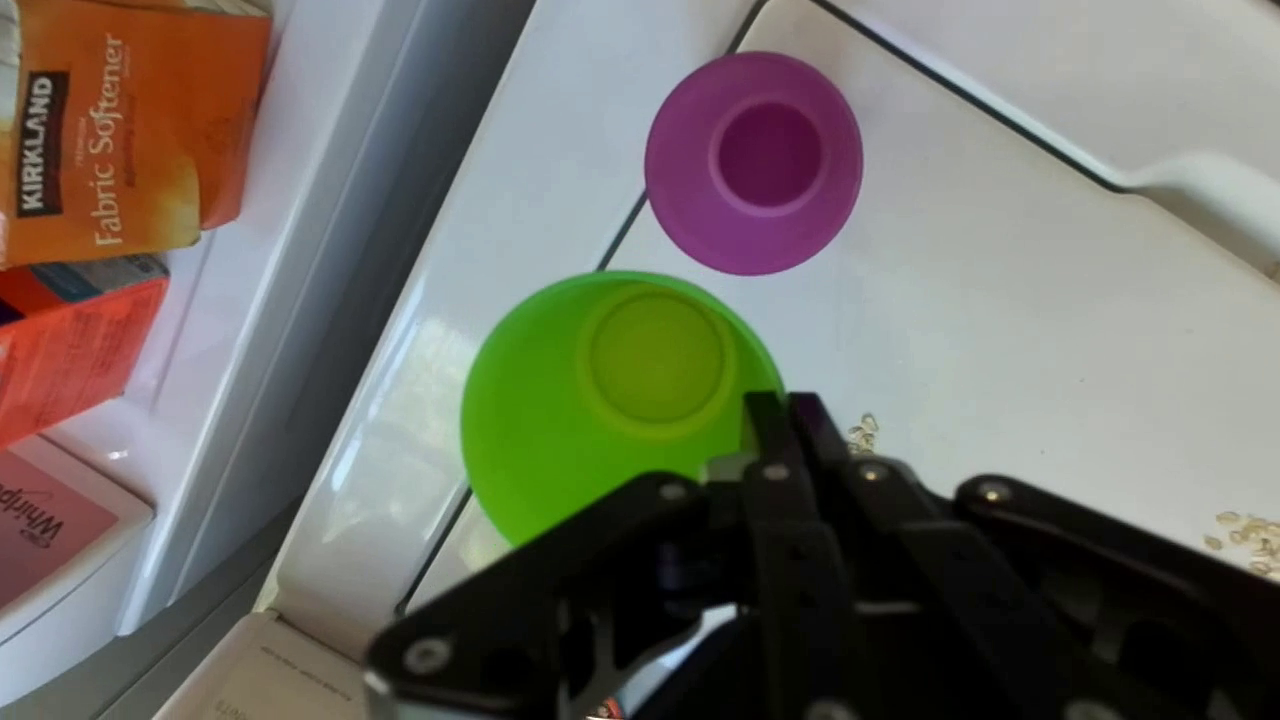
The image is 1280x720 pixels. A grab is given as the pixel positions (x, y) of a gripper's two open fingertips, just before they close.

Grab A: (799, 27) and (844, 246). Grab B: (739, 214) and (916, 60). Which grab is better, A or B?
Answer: A

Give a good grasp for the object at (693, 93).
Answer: [[642, 127], [869, 180]]

